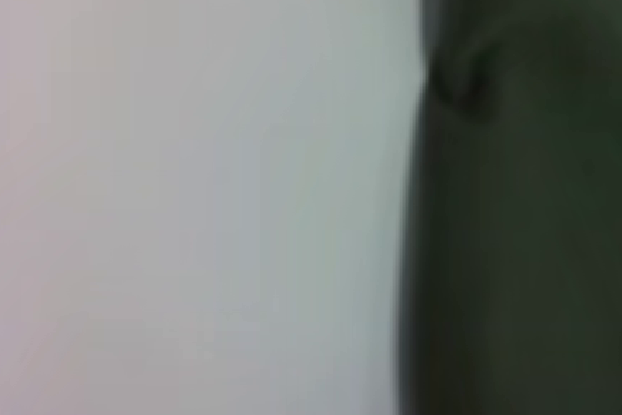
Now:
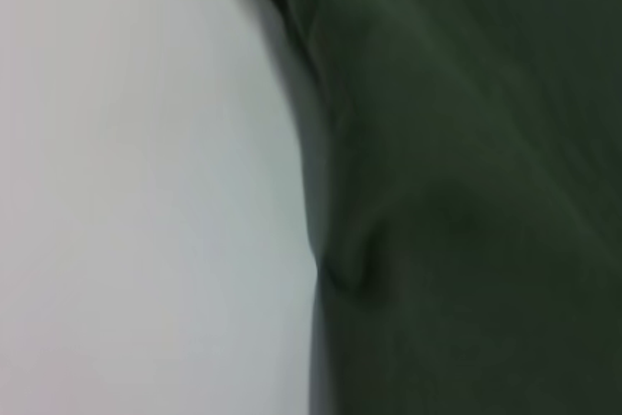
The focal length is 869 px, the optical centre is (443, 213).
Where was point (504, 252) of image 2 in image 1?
[598, 101]
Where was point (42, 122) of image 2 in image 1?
out of view
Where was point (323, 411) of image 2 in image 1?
[419, 207]
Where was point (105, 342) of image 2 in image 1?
[232, 87]
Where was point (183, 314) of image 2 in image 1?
[303, 82]
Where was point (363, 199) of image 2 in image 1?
[479, 15]
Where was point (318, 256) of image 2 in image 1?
[427, 64]
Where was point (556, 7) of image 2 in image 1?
out of view
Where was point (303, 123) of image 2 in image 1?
out of view
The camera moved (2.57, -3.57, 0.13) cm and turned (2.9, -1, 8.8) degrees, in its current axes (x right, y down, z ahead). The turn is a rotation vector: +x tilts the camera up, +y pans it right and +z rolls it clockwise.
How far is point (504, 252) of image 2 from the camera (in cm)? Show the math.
Same point in image 1: (598, 101)
Lens distortion: small
Without the rotation = (598, 101) rotated by (-2.9, 1, -8.8) degrees = (597, 122)
Shift in y = 122 - 252 = -130 px
Pixels from centre = 122 - 213 = -91 px
Depth = (focal length * move down - pixels from centre * move ahead) / shift = (869 * (-3.57) - (-91) * 0.13) / (-130) = (-3102.33 - (-11.83)) / (-130) = -3090.5 / (-130) = 23.8 cm
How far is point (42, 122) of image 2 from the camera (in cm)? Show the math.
Same point in image 1: out of view, so can't triangulate
Depth by eye ~ 18.5 cm
